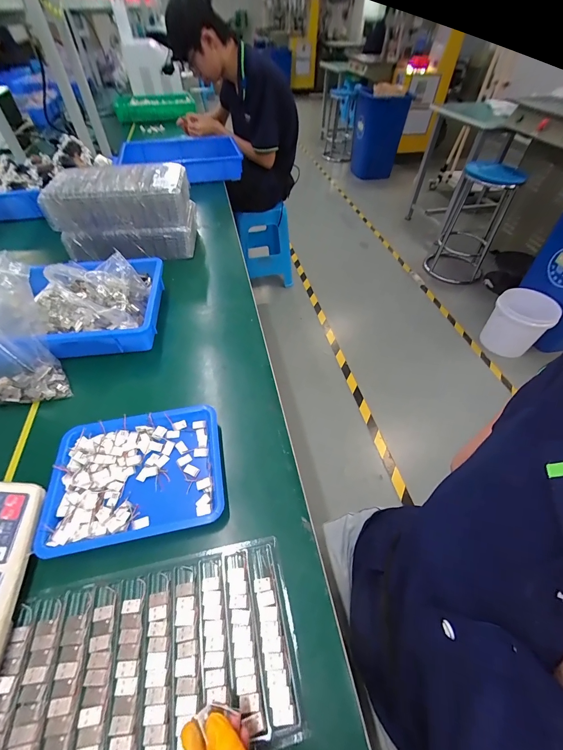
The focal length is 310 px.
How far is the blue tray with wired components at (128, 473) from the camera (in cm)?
41.8
